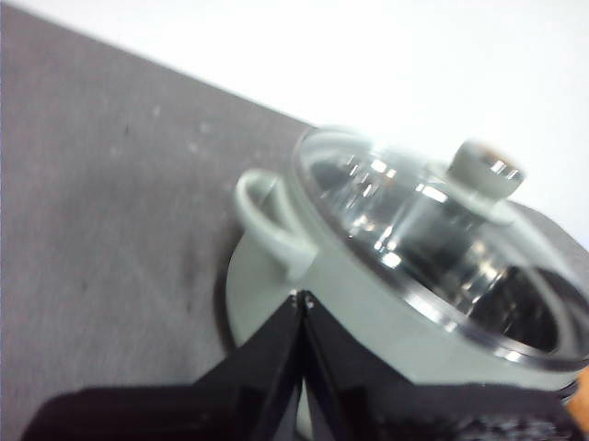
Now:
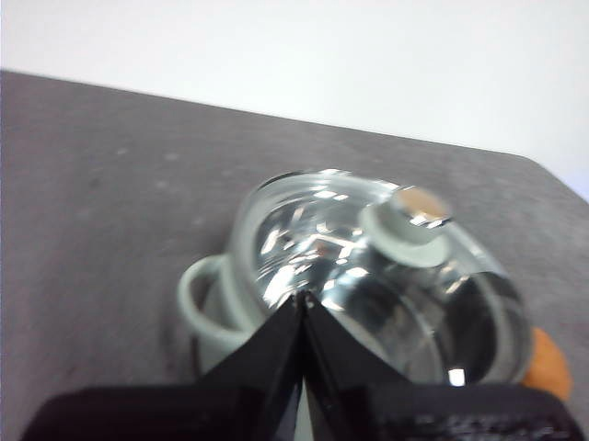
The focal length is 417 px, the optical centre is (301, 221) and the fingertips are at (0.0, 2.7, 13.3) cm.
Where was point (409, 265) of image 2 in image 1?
[479, 214]
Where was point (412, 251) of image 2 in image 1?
[484, 202]
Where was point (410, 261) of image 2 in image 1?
[482, 209]
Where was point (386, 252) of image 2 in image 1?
[457, 197]
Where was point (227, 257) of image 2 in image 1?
[281, 179]
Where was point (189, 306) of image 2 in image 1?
[247, 203]
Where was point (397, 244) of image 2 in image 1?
[468, 192]
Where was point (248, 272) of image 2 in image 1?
[311, 185]
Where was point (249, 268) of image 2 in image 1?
[312, 182]
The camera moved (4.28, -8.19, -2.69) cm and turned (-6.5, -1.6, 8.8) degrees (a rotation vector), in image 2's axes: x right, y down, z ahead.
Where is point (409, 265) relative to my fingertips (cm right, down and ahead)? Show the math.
In image 1: (479, 214)
Lens distortion: small
Corrected for the turn = (479, 214) rotated by (6.5, 1.6, -8.8) degrees = (488, 137)
Shift in y = 137 - 265 = -128 px
Pixels from centre = 137 - 221 = -84 px
Depth = (focal length * move down - pixels from centre * move ahead) / shift = (417 * (-8.19) - (-84) * (-2.69)) / (-128) = (-3415.23 - 225.96) / (-128) = -3641.19 / (-128) = 28.4 cm
Right of the camera = (x - centre x) * depth / focal length = (409 - 301) * 28.4 / 417 = 7.4 cm
Down from the camera = (y - centre y) * depth / focal length = (265 - 221) * 28.4 / 417 = 3.0 cm
From the fingertips = (right, down, depth) - fingertips = (7.4, 3.0, 28.4) - (0.0, 2.7, 13.3) = (7.4, 0.3, 15.1) cm
Between the fingers? no
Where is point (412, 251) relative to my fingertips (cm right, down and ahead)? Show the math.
In image 1: (484, 202)
Lens distortion: small
Corrected for the turn = (484, 202) rotated by (6.5, 1.6, -8.8) degrees = (492, 124)
Shift in y = 124 - 251 = -127 px
Pixels from centre = 124 - 221 = -97 px
Depth = (focal length * move down - pixels from centre * move ahead) / shift = (417 * (-8.19) - (-97) * (-2.69)) / (-127) = (-3415.23 - 260.93) / (-127) = -3676.16 / (-127) = 28.9 cm
Right of the camera = (x - centre x) * depth / focal length = (412 - 301) * 28.9 / 417 = 7.7 cm
Down from the camera = (y - centre y) * depth / focal length = (251 - 221) * 28.9 / 417 = 2.1 cm
From the fingertips = (right, down, depth) - fingertips = (7.7, 2.1, 28.9) - (0.0, 2.7, 13.3) = (7.7, -0.6, 15.6) cm
Between the fingers? no
